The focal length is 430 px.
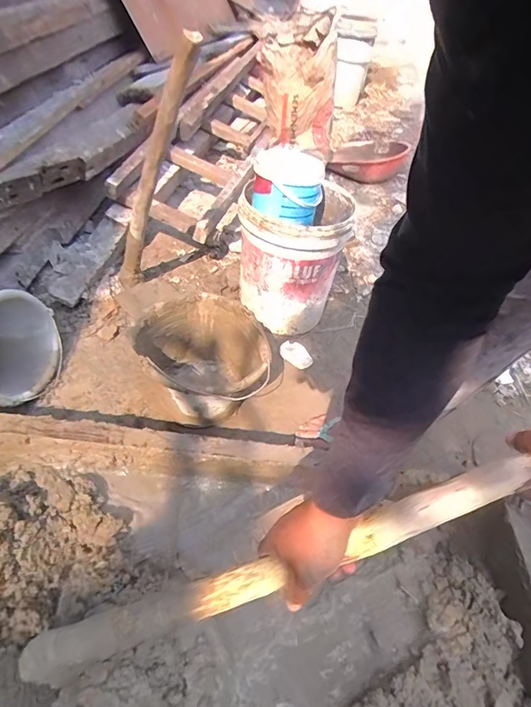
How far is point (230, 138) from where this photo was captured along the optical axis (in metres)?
2.16

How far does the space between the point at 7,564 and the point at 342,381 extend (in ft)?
2.77

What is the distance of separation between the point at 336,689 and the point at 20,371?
40.39 inches

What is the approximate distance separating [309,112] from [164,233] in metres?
0.78

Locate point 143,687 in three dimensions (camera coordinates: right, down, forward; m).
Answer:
(-0.155, 0.424, 0.545)

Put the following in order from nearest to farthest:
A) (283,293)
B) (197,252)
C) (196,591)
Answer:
(196,591) < (283,293) < (197,252)

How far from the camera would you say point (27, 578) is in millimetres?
662

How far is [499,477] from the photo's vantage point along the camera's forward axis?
0.43 m

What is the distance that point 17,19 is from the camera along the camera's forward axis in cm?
146.3

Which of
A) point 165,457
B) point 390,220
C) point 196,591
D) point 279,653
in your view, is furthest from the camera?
point 390,220

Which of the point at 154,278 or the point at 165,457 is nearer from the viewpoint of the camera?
the point at 165,457

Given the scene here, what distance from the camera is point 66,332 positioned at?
1197 millimetres

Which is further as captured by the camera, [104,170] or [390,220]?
[390,220]

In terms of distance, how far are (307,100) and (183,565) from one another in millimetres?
1712

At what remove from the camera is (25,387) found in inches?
46.28

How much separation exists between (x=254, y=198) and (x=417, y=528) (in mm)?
907

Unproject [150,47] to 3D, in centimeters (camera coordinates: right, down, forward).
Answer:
(-54.3, -144.8, 201.9)

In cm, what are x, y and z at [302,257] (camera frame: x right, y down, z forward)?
(9.5, -24.5, 109.2)

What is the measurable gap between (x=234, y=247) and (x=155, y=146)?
0.61 m

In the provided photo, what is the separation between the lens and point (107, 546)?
735mm

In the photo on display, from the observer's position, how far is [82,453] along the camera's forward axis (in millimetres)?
813

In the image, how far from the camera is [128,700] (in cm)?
53.1
